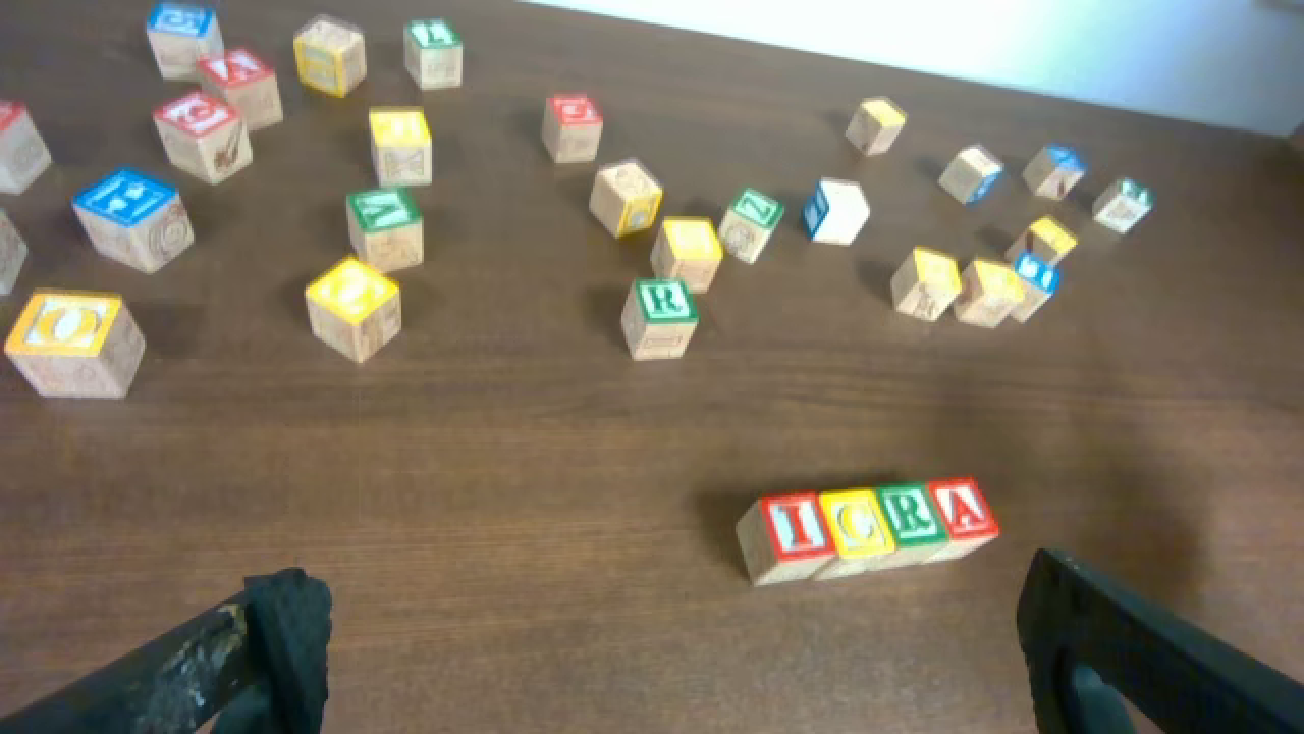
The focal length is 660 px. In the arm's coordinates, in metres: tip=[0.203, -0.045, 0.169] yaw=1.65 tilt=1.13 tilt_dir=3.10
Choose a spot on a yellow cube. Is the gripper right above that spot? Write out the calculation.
Yellow cube: at (355, 308)
Where the gripper would land: below the image
Error right in the image ~ -0.100 m
Error up in the image ~ 0.170 m
Image right, in the arm's axes = (cos(yaw), sin(yaw)) = (cos(1.65), sin(1.65)) = (-0.079, 0.997)
Image up, in the arm's axes = (-sin(yaw), cos(yaw)) = (-0.997, -0.079)
Move = error right * image right + error up * image up = -0.100 * (-0.079, 0.997) + 0.170 * (-0.997, -0.079) = (-0.162, -0.113) m
Goal = tip + move = (0.203, -0.045) + (-0.162, -0.113) = (0.041, -0.158) m
Length of the move = sqrt((-0.162)**2 + (-0.113)**2) = 0.198 m
Lined up (within 0.02 m)? 0.198 >= 0.02, so no
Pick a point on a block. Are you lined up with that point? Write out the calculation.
Block: at (74, 345)
Where the gripper would land: below the image
Error right in the image ~ -0.194 m
Error up in the image ~ 0.128 m
Image right, in the arm's axes = (cos(yaw), sin(yaw)) = (cos(1.65), sin(1.65)) = (-0.079, 0.997)
Image up, in the arm's axes = (-sin(yaw), cos(yaw)) = (-0.997, -0.079)
Move = error right * image right + error up * image up = -0.194 * (-0.079, 0.997) + 0.128 * (-0.997, -0.079) = (-0.112, -0.204) m
Goal = tip + move = (0.203, -0.045) + (-0.112, -0.204) = (0.091, -0.249) m
Length of the move = sqrt((-0.112)**2 + (-0.204)**2) = 0.233 m
Lined up (within 0.02 m)? 0.233 >= 0.02, so no
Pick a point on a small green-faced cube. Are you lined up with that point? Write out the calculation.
Small green-faced cube: at (388, 235)
Where the gripper would land: below the image
Error right in the image ~ -0.099 m
Error up in the image ~ 0.226 m
Image right, in the arm's axes = (cos(yaw), sin(yaw)) = (cos(1.65), sin(1.65)) = (-0.079, 0.997)
Image up, in the arm's axes = (-sin(yaw), cos(yaw)) = (-0.997, -0.079)
Move = error right * image right + error up * image up = -0.099 * (-0.079, 0.997) + 0.226 * (-0.997, -0.079) = (-0.218, -0.117) m
Goal = tip + move = (0.203, -0.045) + (-0.218, -0.117) = (-0.015, -0.162) m
Length of the move = sqrt((-0.218)**2 + (-0.117)**2) = 0.247 m
Lined up (within 0.02 m)? 0.247 >= 0.02, so no
